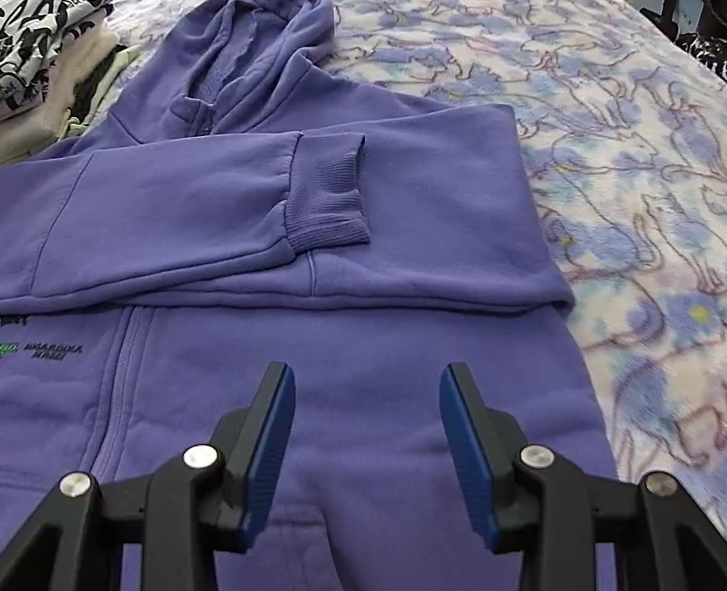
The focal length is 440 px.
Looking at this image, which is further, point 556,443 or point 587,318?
point 587,318

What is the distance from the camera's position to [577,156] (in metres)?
0.323

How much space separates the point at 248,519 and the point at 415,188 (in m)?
0.252

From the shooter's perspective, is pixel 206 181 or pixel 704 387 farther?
pixel 206 181

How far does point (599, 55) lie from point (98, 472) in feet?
2.017

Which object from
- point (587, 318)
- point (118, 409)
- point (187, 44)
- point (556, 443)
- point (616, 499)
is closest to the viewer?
point (616, 499)

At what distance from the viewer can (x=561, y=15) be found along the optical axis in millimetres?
469

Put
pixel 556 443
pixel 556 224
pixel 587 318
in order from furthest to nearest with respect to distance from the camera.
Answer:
pixel 556 224 > pixel 587 318 > pixel 556 443

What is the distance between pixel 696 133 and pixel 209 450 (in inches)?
19.39

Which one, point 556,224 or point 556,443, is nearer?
point 556,443

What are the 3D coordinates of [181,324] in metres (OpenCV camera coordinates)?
(-0.105, 0.018, 0.236)

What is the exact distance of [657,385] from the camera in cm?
20.3

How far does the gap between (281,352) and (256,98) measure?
0.246 meters

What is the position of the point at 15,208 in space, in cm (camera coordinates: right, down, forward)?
(-32.4, -7.3, 30.2)

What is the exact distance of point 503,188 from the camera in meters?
0.268

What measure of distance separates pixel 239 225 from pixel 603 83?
0.411 metres

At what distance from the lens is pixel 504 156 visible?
0.285m

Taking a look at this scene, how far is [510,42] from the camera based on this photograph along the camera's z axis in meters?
0.437

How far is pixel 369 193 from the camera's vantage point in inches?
11.38

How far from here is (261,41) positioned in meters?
0.429

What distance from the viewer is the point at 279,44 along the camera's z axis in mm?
376

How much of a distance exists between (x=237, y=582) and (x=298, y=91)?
363mm

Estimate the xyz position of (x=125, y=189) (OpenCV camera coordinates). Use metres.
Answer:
(-0.180, -0.077, 0.286)
